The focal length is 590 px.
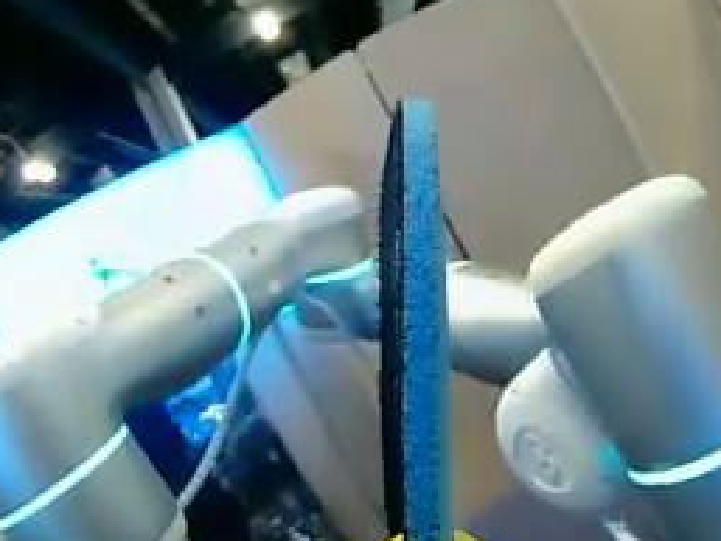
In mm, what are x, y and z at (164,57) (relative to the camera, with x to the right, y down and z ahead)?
(-2024, -2165, 5505)

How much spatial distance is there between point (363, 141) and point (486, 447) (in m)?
1.18

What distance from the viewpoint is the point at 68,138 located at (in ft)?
17.99

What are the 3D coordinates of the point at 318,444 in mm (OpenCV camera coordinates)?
(-171, 667, 2215)

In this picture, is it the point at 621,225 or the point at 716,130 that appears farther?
the point at 716,130

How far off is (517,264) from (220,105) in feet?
15.82

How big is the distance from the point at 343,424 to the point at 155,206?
1041 millimetres

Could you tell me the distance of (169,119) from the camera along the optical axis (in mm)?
5549

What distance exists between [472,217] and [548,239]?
0.26m

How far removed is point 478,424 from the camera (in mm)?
2048

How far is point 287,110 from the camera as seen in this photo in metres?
2.05

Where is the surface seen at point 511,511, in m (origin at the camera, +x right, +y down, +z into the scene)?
(0.246, 0.400, 0.899)

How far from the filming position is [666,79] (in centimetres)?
178.3

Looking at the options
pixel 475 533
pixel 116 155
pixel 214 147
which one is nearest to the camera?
pixel 475 533

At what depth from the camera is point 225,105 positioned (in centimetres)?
596.9

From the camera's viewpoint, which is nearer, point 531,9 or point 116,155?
point 531,9

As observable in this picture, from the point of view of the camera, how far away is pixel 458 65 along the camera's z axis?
1871mm

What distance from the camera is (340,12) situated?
5.89 meters

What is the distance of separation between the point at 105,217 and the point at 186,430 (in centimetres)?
88.7

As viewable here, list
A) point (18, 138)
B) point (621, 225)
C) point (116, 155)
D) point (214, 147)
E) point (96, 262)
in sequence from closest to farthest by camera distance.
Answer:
point (621, 225)
point (96, 262)
point (214, 147)
point (18, 138)
point (116, 155)

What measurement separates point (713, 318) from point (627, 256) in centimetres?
4.3

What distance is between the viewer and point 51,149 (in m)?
5.45

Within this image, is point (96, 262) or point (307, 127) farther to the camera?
point (307, 127)
